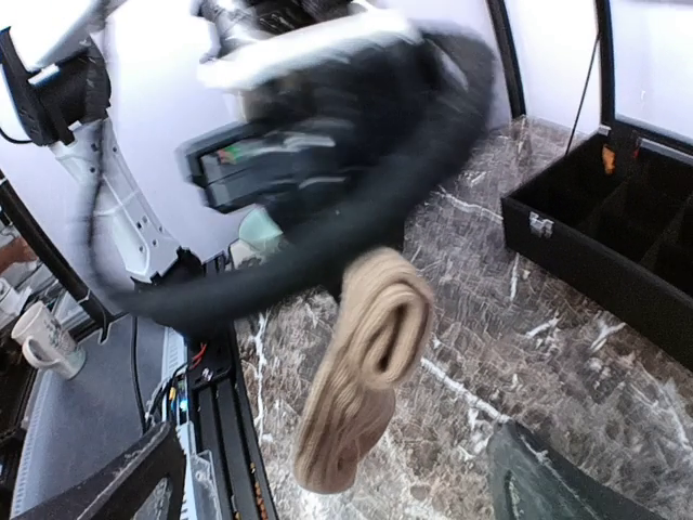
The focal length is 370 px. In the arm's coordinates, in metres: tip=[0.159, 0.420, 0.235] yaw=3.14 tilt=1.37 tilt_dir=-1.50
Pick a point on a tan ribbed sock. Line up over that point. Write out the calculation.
Tan ribbed sock: at (386, 309)
Spot straight below the gripper: below the picture
Gap right in the picture ≈ 0.021 m
Gap up in the picture ≈ 0.029 m
Picture right, in the arm's axes = (cos(yaw), sin(yaw)) = (cos(3.14), sin(3.14)) = (-1.000, 0.002)
Picture up, in the arm's axes = (-sin(yaw), cos(yaw)) = (-0.002, -1.000)
Move = gap right × picture right + gap up × picture up = 0.021 × (-1.000, 0.002) + 0.029 × (-0.002, -1.000) = (-0.021, -0.029) m
New position = tip + move = (0.159, 0.420) + (-0.021, -0.029) = (0.138, 0.391) m
Length of the move = √((-0.021)² + (-0.029)²) = 0.036 m
Already lined up (within 0.02 m)? 0.036 ≥ 0.02, so no
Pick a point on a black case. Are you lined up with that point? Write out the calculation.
Black case: at (612, 233)
Spot straight below the gripper: below the picture
Gap right in the picture ≈ 0.267 m
Gap up in the picture ≈ 0.251 m
Picture right, in the arm's axes = (cos(yaw), sin(yaw)) = (cos(3.14), sin(3.14)) = (-1.000, 0.002)
Picture up, in the arm's axes = (-sin(yaw), cos(yaw)) = (-0.002, -1.000)
Move = gap right × picture right + gap up × picture up = 0.267 × (-1.000, 0.002) + 0.251 × (-0.002, -1.000) = (-0.268, -0.250) m
New position = tip + move = (0.159, 0.420) + (-0.268, -0.250) = (-0.109, 0.170) m
Length of the move = √((-0.268)² + (-0.250)²) = 0.367 m
Lined up (within 0.02 m)? 0.367 ≥ 0.02, so no
